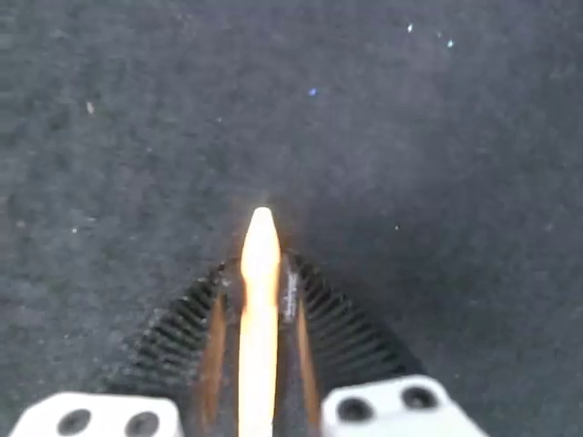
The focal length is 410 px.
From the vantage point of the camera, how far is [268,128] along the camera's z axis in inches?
4.17

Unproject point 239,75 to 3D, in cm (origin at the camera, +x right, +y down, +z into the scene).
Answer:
(-1.4, -3.6, 10.2)

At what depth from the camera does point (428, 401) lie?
0.250 feet

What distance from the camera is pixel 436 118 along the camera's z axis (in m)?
0.11

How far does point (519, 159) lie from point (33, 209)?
0.429ft

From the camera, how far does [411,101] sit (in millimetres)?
105

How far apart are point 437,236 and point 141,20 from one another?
0.09 metres

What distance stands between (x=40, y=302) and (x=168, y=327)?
0.162 feet

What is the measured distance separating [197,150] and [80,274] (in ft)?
0.16

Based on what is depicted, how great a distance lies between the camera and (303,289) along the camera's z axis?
0.369 feet

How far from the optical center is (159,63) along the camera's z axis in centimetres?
10.0

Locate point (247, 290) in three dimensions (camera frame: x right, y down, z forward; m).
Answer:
(-0.015, 0.021, 0.119)

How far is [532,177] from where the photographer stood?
113 mm

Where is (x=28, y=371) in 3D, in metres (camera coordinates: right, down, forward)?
(-0.082, 0.046, 0.124)

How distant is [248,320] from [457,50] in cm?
9.2

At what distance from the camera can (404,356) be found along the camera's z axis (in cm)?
8.8

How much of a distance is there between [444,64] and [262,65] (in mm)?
45

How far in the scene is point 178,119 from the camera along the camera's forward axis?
0.341ft
